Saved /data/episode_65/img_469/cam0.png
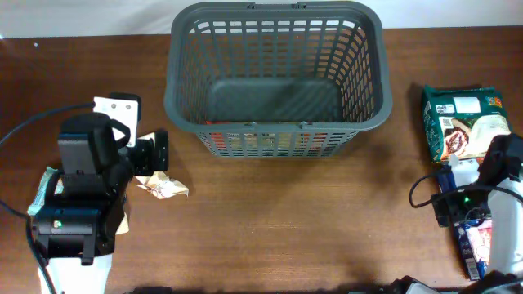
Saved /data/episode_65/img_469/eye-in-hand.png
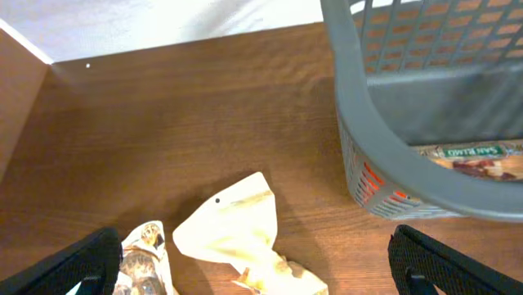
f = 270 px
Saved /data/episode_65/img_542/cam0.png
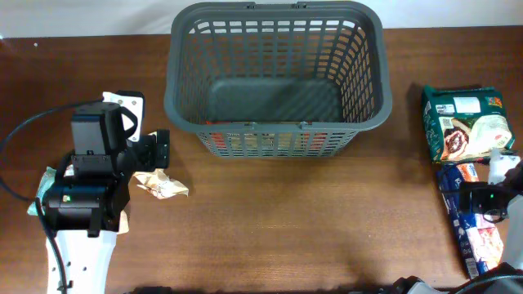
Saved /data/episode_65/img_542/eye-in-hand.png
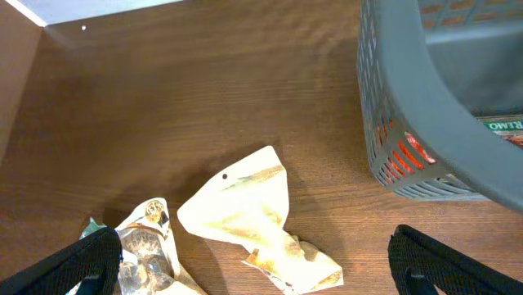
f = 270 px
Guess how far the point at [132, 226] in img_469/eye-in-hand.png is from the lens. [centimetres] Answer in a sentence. The depth of the point at [132, 226] in img_469/eye-in-hand.png is 42.6 centimeters.
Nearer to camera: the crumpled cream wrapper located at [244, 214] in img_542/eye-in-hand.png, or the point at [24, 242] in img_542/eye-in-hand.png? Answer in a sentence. When the crumpled cream wrapper located at [244, 214] in img_542/eye-in-hand.png and the point at [24, 242] in img_542/eye-in-hand.png are compared by distance to the camera, the closer is the crumpled cream wrapper located at [244, 214] in img_542/eye-in-hand.png.
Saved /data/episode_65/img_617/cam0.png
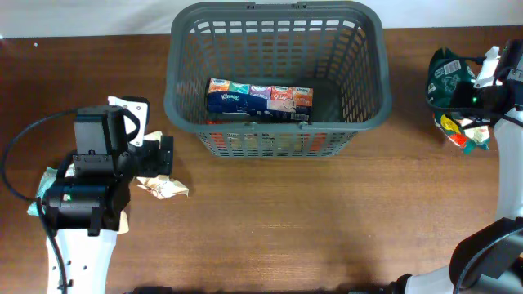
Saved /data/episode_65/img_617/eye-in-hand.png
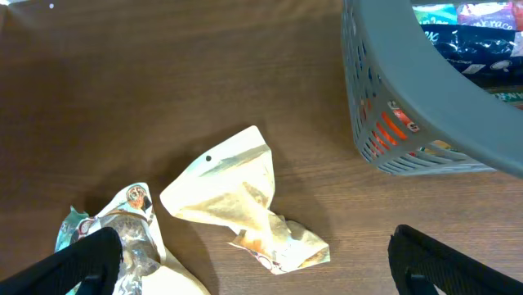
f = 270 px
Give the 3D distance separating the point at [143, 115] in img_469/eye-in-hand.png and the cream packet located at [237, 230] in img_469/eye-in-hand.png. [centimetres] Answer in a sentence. The point at [143, 115] in img_469/eye-in-hand.png and the cream packet located at [237, 230] in img_469/eye-in-hand.png sit about 30.9 centimeters from each other.
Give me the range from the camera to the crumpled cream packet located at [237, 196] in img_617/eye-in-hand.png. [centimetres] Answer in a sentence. Along the camera's viewing axis, the crumpled cream packet located at [237, 196] in img_617/eye-in-hand.png is 32.4 centimeters out.
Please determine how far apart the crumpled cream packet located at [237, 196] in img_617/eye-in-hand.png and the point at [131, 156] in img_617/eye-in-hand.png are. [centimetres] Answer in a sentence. From the crumpled cream packet located at [237, 196] in img_617/eye-in-hand.png to the point at [131, 156] in img_617/eye-in-hand.png it is 19.5 centimeters.
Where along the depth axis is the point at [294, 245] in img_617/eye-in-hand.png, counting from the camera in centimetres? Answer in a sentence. From the lens, the point at [294, 245] in img_617/eye-in-hand.png is about 29.0 centimeters away.
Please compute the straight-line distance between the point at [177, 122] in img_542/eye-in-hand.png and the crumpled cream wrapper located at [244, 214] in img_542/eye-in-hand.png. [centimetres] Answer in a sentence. The actual distance between the point at [177, 122] in img_542/eye-in-hand.png and the crumpled cream wrapper located at [244, 214] in img_542/eye-in-hand.png is close to 20.3 centimeters.
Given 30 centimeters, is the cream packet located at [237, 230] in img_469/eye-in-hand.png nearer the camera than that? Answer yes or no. No
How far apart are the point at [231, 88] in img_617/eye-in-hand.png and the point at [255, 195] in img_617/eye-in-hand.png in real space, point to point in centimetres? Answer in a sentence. The vector from the point at [231, 88] in img_617/eye-in-hand.png to the point at [255, 195] in img_617/eye-in-hand.png has a length of 17.8 centimeters.
